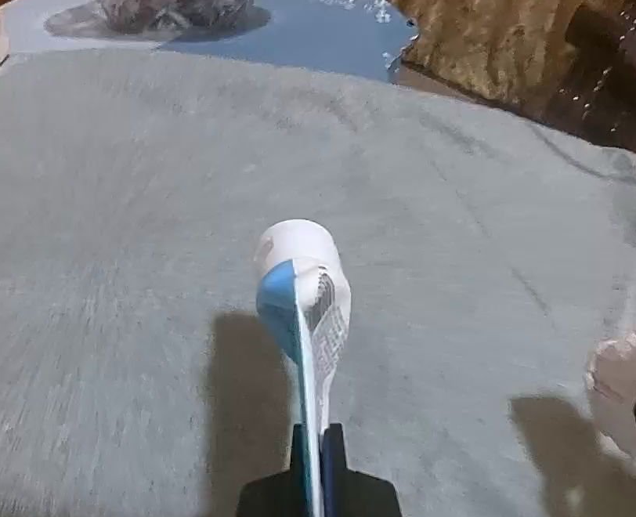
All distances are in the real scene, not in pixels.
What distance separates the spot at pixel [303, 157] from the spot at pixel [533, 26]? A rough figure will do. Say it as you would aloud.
One hundred eighty-nine centimetres.
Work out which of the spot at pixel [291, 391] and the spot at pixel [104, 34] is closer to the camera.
The spot at pixel [291, 391].
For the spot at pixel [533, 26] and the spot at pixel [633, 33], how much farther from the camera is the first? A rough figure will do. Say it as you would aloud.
Forty-three centimetres.
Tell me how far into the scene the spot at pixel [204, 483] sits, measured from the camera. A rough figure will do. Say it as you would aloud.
Fourteen centimetres.
